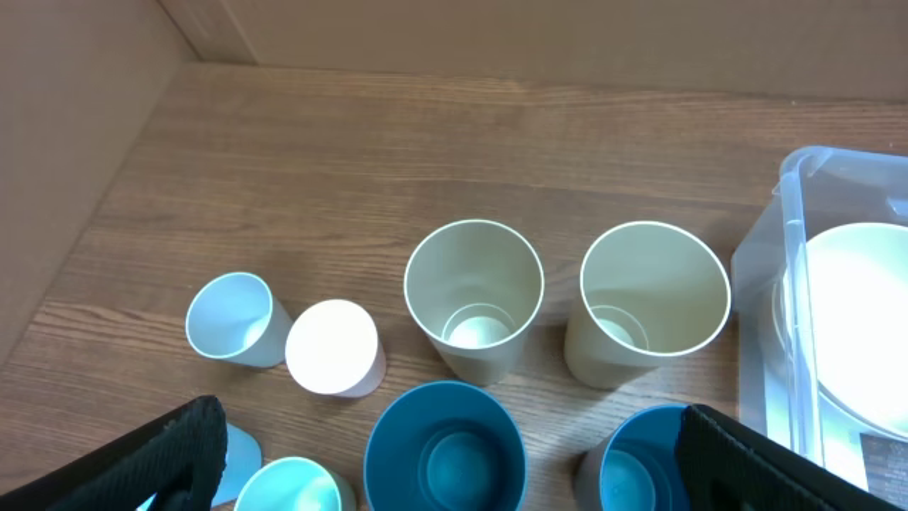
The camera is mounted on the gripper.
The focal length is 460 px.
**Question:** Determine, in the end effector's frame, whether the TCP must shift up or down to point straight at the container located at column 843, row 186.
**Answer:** Down.

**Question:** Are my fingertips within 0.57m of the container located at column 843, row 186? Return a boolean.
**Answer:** True

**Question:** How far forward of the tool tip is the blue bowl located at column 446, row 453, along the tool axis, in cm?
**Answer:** 21cm.

